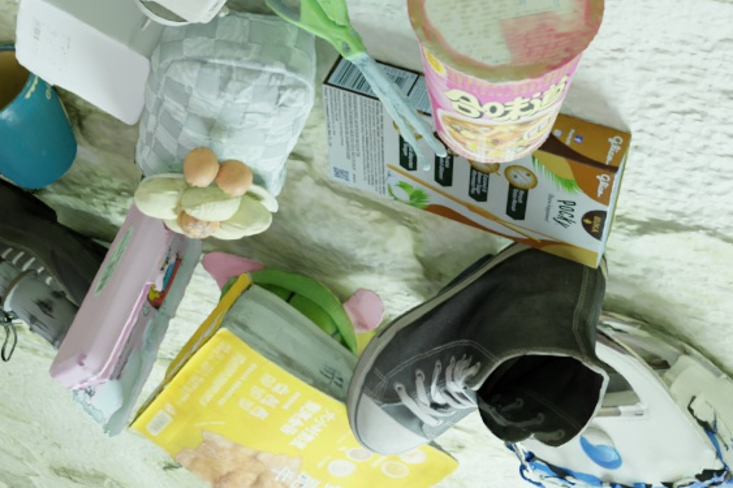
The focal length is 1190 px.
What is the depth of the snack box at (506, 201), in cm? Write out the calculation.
Edge pixels: (323, 113), (617, 199)
True span ~ 19.6 cm
Apparent span = sqrt((617 - 323)**2 + (199 - 113)**2) = 306 px
Distance = focal length * true span / apparent span = 1190 * 19.6 / 306 = 76.2 cm
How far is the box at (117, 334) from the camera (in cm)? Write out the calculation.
Edge pixels: (169, 229), (85, 410)
True span ~ 16.1 cm
Apparent span = sqrt((169 - 85)**2 + (410 - 229)**2) = 200 px
Distance = focal length * true span / apparent span = 1190 * 16.1 / 200 = 95.8 cm
